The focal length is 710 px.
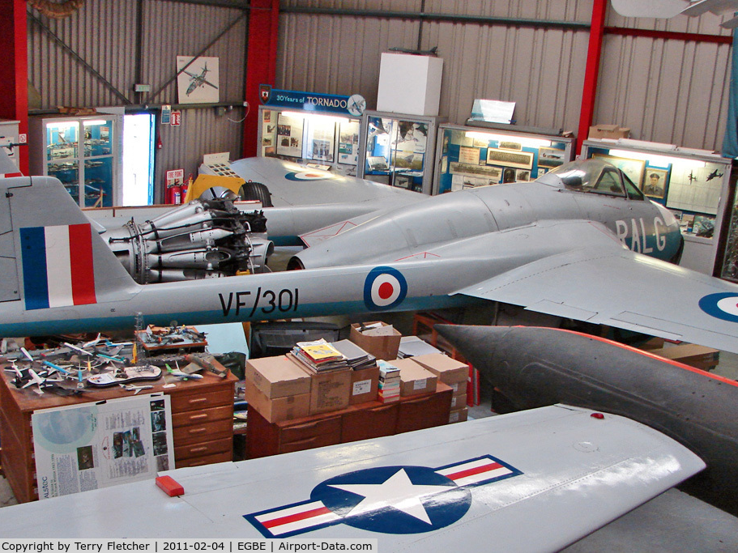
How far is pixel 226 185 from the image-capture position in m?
11.1

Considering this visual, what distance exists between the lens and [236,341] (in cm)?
697

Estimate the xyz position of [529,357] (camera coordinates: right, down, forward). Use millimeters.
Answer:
(1094, 553, 4878)

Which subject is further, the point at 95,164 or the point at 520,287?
the point at 95,164

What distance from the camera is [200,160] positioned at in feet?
46.8

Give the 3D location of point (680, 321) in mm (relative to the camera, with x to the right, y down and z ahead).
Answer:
(2721, 397, 6258)

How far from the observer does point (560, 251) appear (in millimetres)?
7756

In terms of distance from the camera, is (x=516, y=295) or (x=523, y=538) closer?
(x=523, y=538)

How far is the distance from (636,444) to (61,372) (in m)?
3.64

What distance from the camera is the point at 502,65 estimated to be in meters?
12.6

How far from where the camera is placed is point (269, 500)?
2927 millimetres

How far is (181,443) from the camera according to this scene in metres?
4.96

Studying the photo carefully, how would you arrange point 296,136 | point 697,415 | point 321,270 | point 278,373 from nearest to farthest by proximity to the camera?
point 697,415
point 278,373
point 321,270
point 296,136

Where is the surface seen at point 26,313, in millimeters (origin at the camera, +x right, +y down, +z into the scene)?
(-2479, 270, 5161)

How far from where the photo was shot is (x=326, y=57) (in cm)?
1440

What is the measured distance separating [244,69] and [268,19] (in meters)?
1.11

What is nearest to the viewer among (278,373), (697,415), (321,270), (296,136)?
(697,415)

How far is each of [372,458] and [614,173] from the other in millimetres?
6431

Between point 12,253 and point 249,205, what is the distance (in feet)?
12.6

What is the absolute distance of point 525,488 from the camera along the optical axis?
3.23 metres

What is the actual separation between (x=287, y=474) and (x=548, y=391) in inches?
86.4

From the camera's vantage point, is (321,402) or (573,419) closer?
(573,419)

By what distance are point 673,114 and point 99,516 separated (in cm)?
1083
